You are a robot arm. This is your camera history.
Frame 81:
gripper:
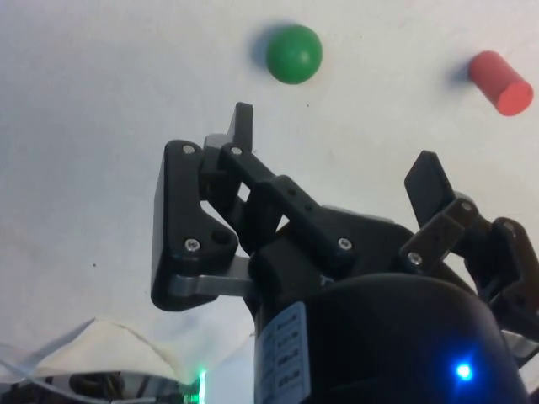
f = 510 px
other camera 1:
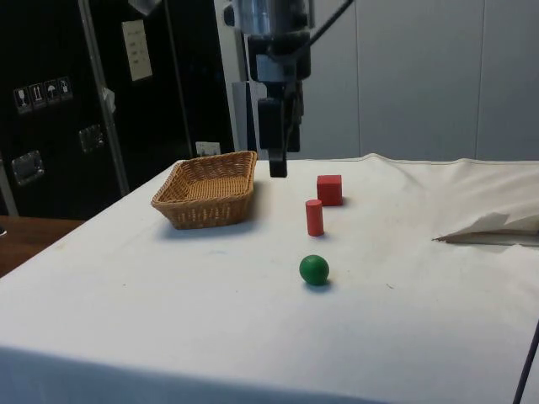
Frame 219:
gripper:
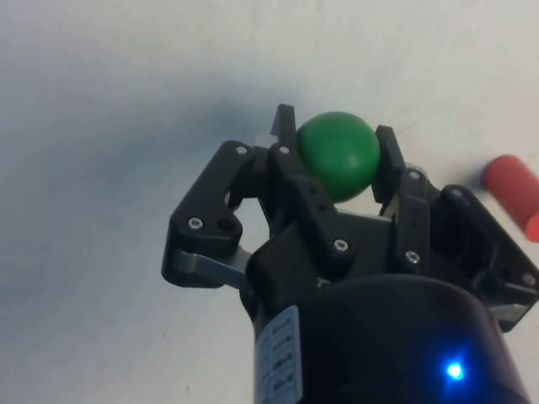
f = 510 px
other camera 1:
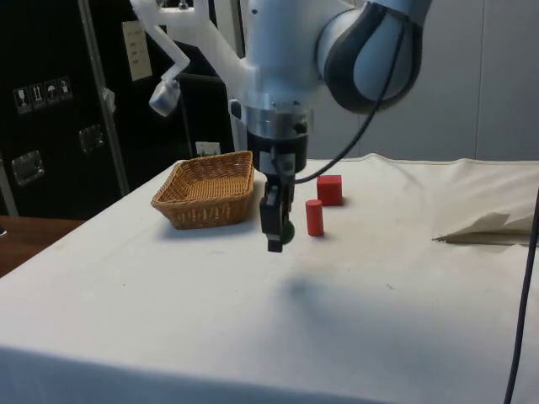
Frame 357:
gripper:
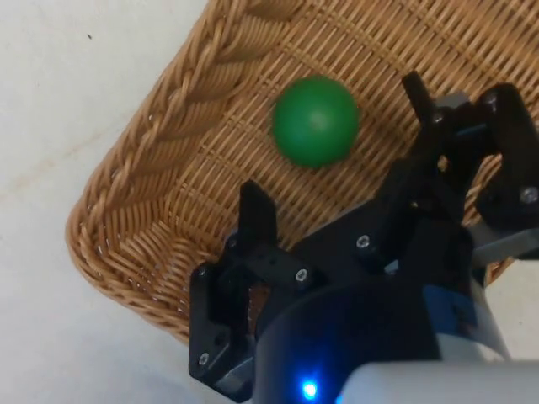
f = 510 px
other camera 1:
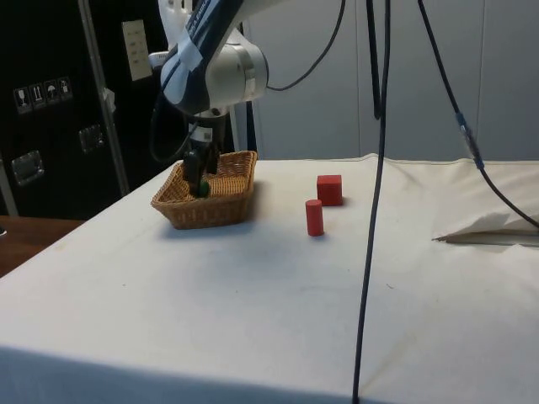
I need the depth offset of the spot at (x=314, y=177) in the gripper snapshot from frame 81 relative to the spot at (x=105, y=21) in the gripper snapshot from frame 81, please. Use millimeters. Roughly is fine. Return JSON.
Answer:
{"estimate_mm": 110}
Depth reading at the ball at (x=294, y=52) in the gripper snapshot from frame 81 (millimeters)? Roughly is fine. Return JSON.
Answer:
{"estimate_mm": 377}
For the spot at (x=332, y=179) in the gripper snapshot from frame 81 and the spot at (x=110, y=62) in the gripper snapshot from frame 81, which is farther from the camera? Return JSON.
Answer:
{"estimate": "spot at (x=332, y=179) in the gripper snapshot from frame 81"}
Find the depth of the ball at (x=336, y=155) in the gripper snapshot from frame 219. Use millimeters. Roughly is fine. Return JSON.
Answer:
{"estimate_mm": 194}
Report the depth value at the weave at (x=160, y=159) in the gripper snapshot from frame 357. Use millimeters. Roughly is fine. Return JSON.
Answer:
{"estimate_mm": 272}
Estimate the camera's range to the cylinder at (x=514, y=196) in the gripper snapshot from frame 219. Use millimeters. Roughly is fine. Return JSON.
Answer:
{"estimate_mm": 326}
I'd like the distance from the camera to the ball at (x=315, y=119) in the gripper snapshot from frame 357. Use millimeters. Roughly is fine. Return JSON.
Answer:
{"estimate_mm": 251}
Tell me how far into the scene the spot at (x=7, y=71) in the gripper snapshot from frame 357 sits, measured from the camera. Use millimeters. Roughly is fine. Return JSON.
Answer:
{"estimate_mm": 289}
